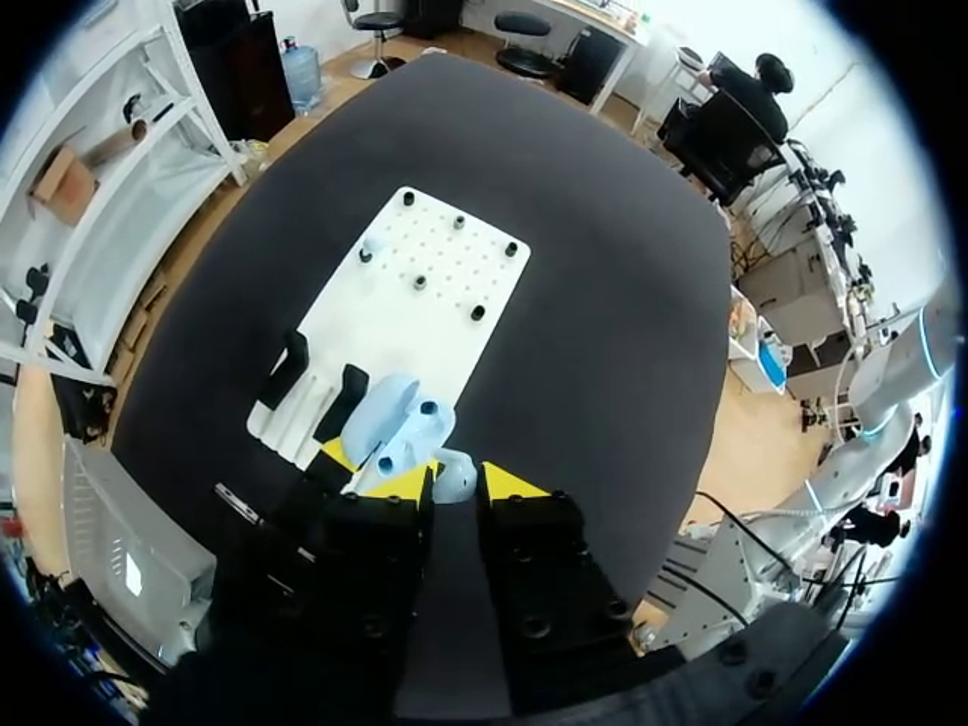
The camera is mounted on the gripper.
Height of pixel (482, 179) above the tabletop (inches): 0
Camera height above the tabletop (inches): 11
